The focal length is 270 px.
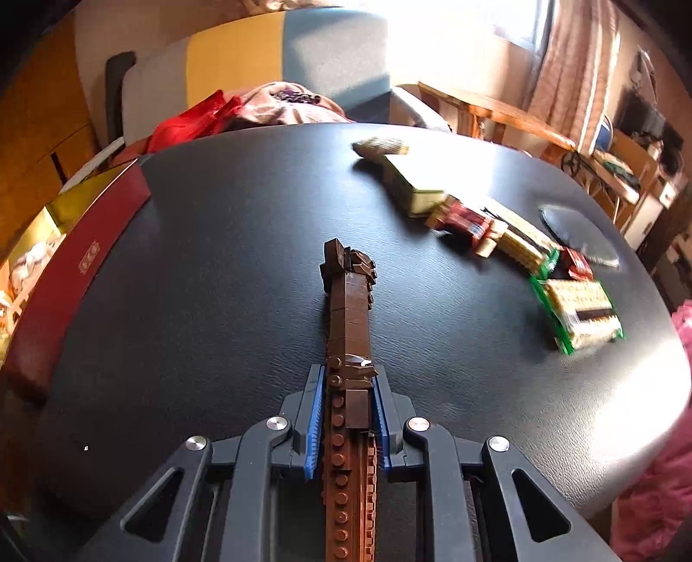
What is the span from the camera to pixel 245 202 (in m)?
0.240

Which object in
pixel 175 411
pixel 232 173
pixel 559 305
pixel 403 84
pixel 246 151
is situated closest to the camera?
pixel 175 411

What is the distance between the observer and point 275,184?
0.261m

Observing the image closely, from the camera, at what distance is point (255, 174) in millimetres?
281

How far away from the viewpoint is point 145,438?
0.098m

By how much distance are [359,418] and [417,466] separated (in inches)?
1.35

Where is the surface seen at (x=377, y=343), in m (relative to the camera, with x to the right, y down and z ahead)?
(0.018, 0.035, 0.146)

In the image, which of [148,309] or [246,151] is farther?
[246,151]

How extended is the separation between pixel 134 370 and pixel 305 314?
0.402 feet

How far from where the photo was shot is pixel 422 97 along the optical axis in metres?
0.982

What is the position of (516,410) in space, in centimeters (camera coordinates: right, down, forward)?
(9.8, 7.2, 11.6)

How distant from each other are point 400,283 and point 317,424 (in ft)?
0.383

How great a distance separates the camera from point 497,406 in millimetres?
119

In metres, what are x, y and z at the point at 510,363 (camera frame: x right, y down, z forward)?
(0.103, 0.049, 0.136)

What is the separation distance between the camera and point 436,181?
213mm

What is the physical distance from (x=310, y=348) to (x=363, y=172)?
0.702 feet

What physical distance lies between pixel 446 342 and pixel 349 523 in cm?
11.2

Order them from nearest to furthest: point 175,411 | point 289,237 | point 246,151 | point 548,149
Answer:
point 175,411 → point 289,237 → point 246,151 → point 548,149

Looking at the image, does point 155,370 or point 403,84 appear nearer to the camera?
point 155,370

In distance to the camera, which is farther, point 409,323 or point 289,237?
point 289,237

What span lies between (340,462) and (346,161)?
30.5 centimetres

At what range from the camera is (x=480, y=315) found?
0.525 feet

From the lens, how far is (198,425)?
4.31 inches
